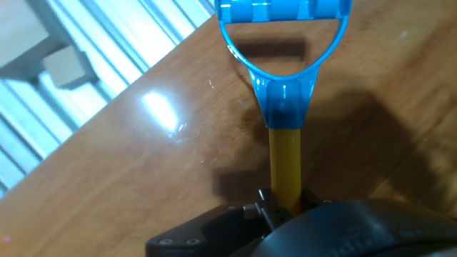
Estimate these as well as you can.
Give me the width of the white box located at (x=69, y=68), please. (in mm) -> ~38 millimeters.
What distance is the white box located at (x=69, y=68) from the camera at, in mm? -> ~293 millimeters.
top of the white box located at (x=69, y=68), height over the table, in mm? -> ~33 millimeters.
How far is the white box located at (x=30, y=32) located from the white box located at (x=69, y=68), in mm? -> ~41 millimeters.
